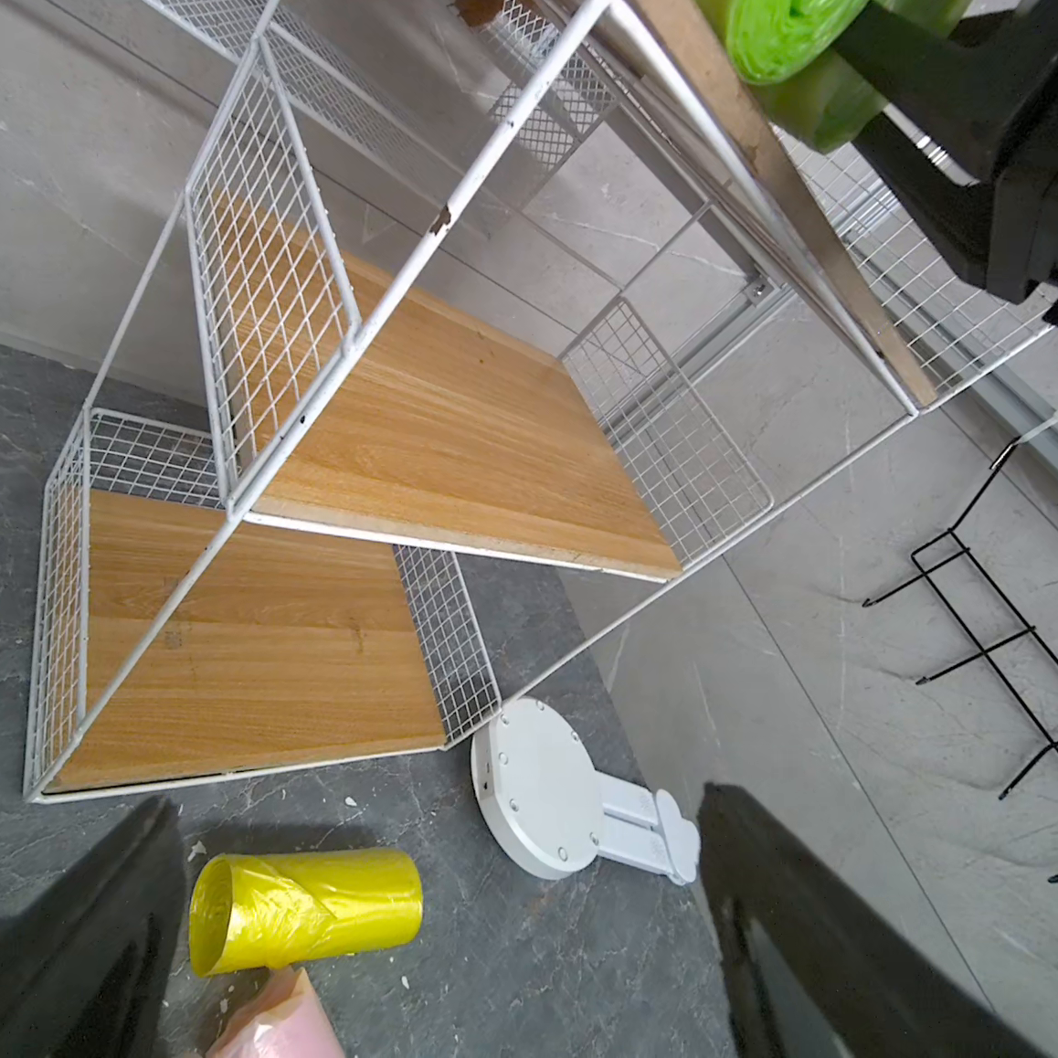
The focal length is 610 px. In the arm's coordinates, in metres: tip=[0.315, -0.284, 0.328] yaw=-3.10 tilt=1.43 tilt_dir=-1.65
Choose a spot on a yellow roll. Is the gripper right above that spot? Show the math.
Yellow roll: at (279, 911)
Spot straight below the gripper: below the image
Gap right in the image ≈ 0.095 m
Gap up in the image ≈ 0.084 m
Image right, in the arm's axes = (cos(yaw), sin(yaw)) = (cos(-3.10), sin(-3.10)) = (-0.999, -0.042)
Image up, in the arm's axes = (-sin(yaw), cos(yaw)) = (0.042, -0.999)
Move = gap right × image right + gap up × image up = 0.095 × (-0.999, -0.042) + 0.084 × (0.042, -0.999) = (-0.091, -0.088) m
New position = tip + move = (0.315, -0.284) + (-0.091, -0.088) = (0.224, -0.372) m
Length of the move = √((-0.091)² + (-0.088)²) = 0.127 m
Lined up (within 0.02 m)? 0.127 ≥ 0.02, so no
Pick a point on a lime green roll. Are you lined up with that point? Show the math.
Lime green roll: at (778, 9)
Spot straight below the gripper: below the image
Gap right in the image ≈ -0.001 m
Gap up in the image ≈ 0.123 m
Image right, in the arm's axes = (cos(yaw), sin(yaw)) = (cos(-3.10), sin(-3.10)) = (-0.999, -0.042)
Image up, in the arm's axes = (-sin(yaw), cos(yaw)) = (0.042, -0.999)
Move = gap right × image right + gap up × image up = -0.001 × (-0.999, -0.042) + 0.123 × (0.042, -0.999) = (0.006, -0.123) m
New position = tip + move = (0.315, -0.284) + (0.006, -0.123) = (0.321, -0.407) m
Length of the move = √(0.006² + (-0.123)²) = 0.123 m
Lined up (within 0.02 m)? 0.123 ≥ 0.02, so no
